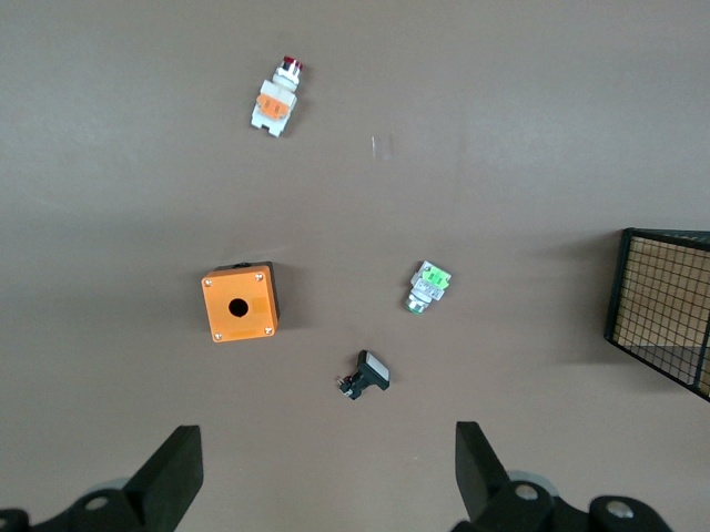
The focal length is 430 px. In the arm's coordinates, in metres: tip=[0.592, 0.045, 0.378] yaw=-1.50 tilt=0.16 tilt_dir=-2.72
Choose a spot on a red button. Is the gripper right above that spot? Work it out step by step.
Red button: pixel (276, 103)
Going straight down, the gripper lands at: (333, 249)
Offset right in the picture ≈ -0.057 m
Offset up in the picture ≈ 0.171 m
Picture right, in the arm's axes = (cos(yaw), sin(yaw)) = (cos(-1.50), sin(-1.50)) = (0.071, -0.997)
Picture up, in the arm's axes = (-sin(yaw), cos(yaw)) = (0.997, 0.071)
Move = offset right × picture right + offset up × picture up = -0.057 × (0.071, -0.997) + 0.171 × (0.997, 0.071) = (0.166, 0.069) m
Target = tip + move = (0.592, 0.045) + (0.166, 0.069) = (0.758, 0.114) m
Length of the move = √(0.166² + 0.069²) = 0.180 m
Lined up (within 0.02 m)? 0.180 ≥ 0.02, so no
